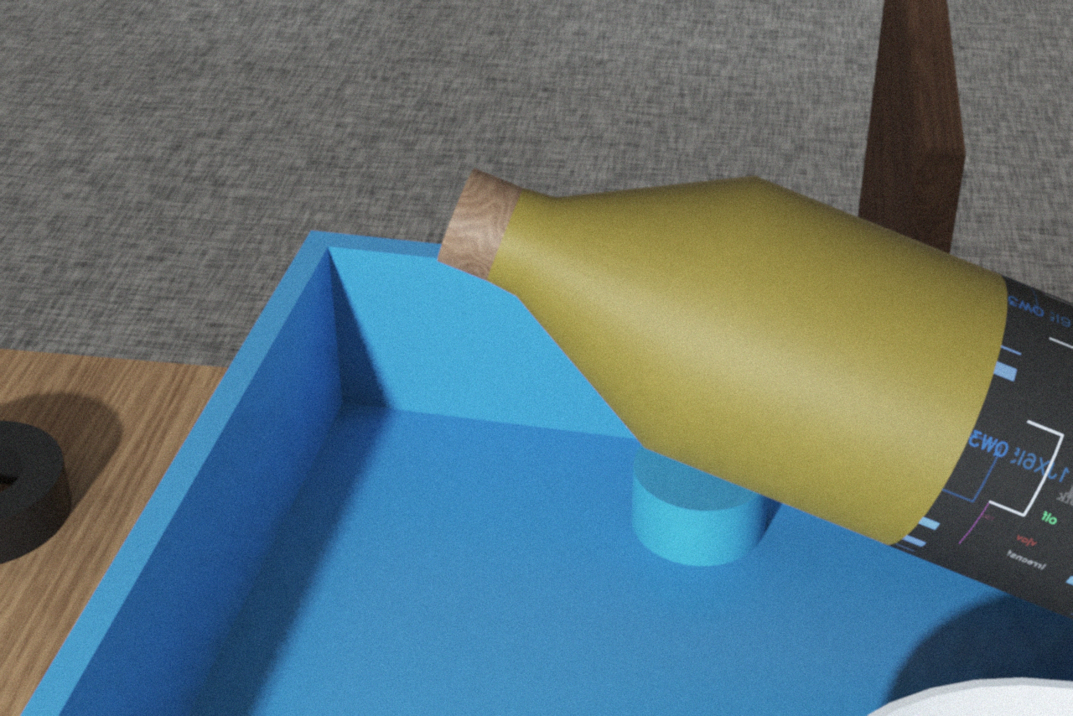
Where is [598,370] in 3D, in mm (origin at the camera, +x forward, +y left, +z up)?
(490, -18, -4)

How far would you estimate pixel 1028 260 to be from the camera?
247.4 cm

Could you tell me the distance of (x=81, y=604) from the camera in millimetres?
576

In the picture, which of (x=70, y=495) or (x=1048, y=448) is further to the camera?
(x=70, y=495)

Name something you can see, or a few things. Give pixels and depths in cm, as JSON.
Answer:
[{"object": "cylinder", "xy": [693, 512], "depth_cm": 57.2}]

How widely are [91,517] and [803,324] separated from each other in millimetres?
286

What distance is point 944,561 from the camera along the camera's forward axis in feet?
1.623

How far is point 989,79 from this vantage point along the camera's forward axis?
294.8cm

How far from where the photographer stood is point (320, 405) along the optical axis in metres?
0.634

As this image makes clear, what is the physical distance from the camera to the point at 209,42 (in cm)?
308.7

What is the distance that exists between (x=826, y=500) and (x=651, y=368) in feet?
0.213

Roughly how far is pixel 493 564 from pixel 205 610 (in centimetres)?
10.3

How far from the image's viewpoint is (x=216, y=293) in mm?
2415

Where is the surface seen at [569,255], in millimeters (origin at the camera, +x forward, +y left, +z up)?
(484, -9, 29)

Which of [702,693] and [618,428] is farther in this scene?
[618,428]

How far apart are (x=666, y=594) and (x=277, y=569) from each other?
0.134m

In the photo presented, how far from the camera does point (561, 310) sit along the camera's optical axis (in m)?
0.488

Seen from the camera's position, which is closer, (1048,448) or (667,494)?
(1048,448)
